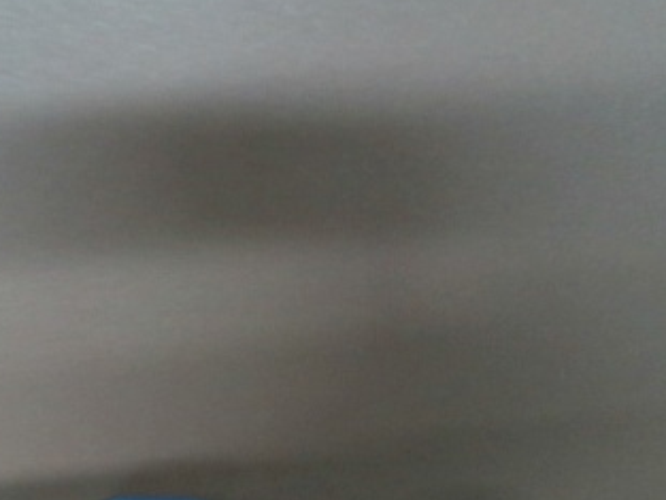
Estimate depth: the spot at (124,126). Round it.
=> 16 centimetres
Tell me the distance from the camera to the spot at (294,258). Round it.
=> 18 centimetres
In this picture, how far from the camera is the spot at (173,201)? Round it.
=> 17 centimetres
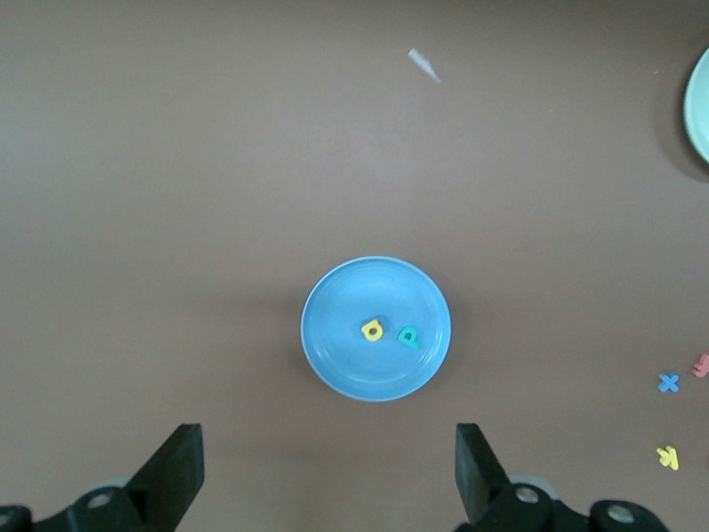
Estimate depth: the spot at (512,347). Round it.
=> 59 centimetres
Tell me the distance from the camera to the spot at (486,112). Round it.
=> 55 centimetres
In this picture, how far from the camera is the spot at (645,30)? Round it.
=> 54 centimetres
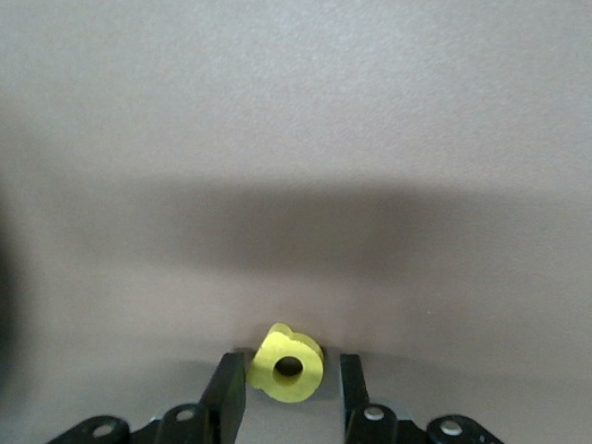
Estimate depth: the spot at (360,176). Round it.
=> 15 centimetres
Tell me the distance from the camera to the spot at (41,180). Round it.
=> 15 centimetres
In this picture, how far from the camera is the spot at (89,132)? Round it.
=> 15 centimetres
